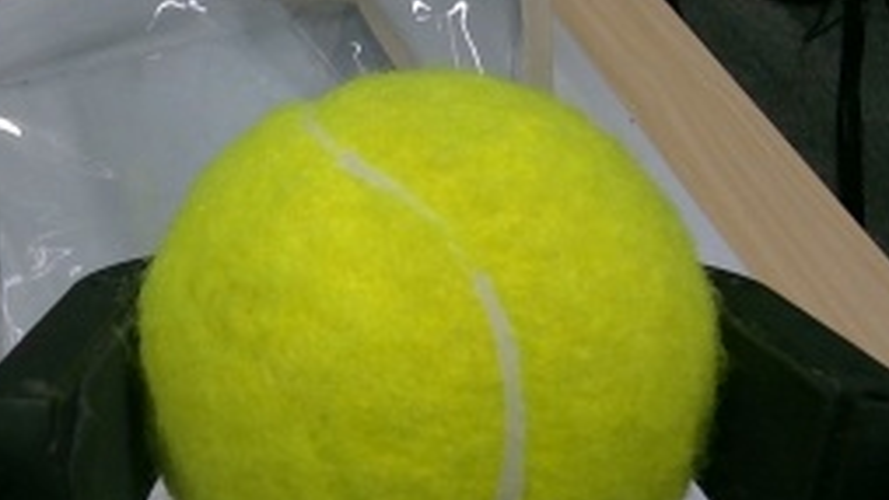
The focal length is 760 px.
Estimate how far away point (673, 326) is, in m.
0.074
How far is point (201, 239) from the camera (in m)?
0.079
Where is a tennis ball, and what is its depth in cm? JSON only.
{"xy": [428, 305], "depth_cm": 6.8}
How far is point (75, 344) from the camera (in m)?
0.077
